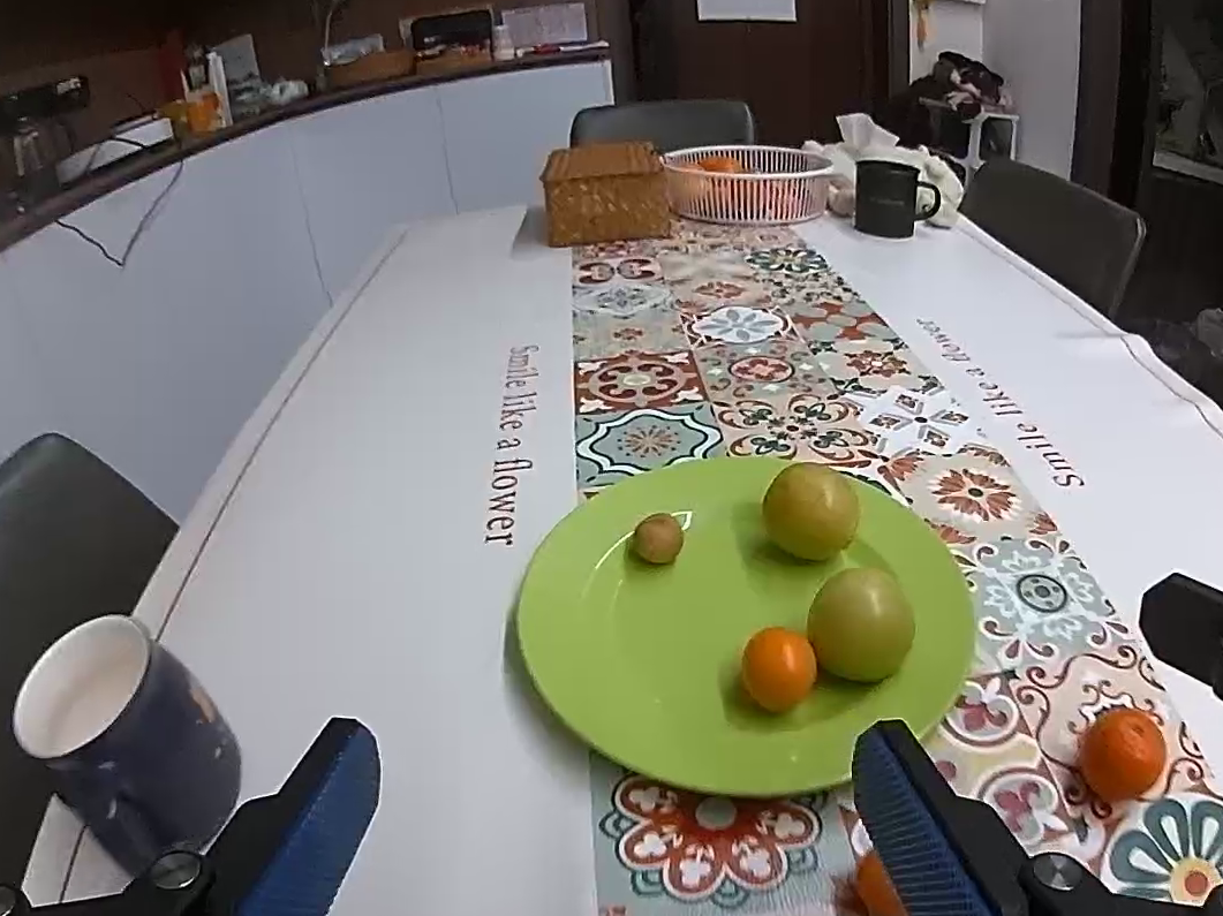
- the small orange seen at x=780, y=659, width
Measure in inches.
- Around 1.2 inches.
- In this picture, how far from the camera is the dark blue mug seen at x=140, y=752? Measure in inches.
- Around 8.7 inches.
